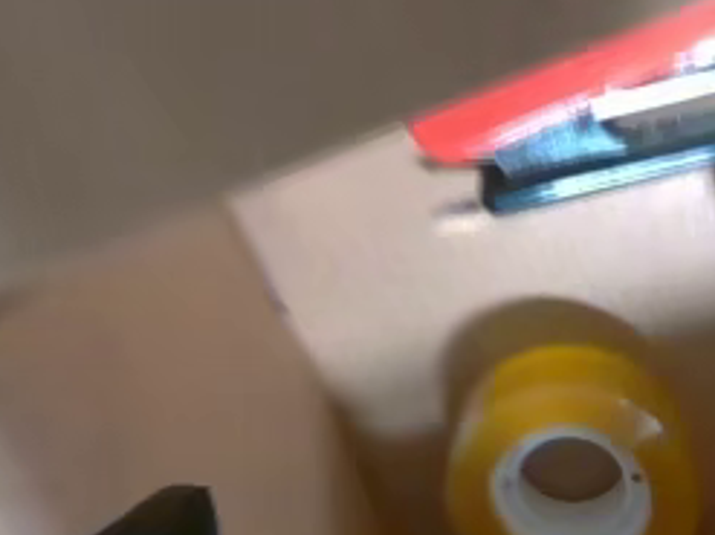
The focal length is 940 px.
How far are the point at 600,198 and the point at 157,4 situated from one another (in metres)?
0.124

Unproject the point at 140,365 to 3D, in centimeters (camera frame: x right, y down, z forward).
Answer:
(-3.3, 1.5, 15.7)

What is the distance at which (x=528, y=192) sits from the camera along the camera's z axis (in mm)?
187

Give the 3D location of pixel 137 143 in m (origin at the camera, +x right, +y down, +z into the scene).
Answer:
(-0.023, -0.013, 0.105)

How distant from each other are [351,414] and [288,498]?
4.4 cm

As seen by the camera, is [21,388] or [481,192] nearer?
[21,388]

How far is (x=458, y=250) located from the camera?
0.686 feet

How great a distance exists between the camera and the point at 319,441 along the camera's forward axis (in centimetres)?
21.4

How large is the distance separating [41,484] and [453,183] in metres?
0.107

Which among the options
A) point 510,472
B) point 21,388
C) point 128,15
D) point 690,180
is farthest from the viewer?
point 510,472

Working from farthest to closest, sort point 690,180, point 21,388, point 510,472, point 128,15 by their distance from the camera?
point 510,472, point 690,180, point 21,388, point 128,15

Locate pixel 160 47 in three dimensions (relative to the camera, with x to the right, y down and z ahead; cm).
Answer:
(-2.0, -2.3, 10.1)

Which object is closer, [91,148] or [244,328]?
[91,148]

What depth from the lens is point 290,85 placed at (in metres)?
0.100

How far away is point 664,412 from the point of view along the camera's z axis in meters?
0.204

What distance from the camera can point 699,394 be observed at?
0.690ft

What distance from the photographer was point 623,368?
0.207 meters

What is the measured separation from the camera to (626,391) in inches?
7.90

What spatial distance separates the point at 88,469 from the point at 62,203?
0.150 ft

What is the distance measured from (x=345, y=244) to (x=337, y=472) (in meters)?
0.051

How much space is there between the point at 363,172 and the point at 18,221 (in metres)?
0.106

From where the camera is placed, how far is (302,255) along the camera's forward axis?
0.217 meters

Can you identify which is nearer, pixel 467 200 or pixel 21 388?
pixel 21 388
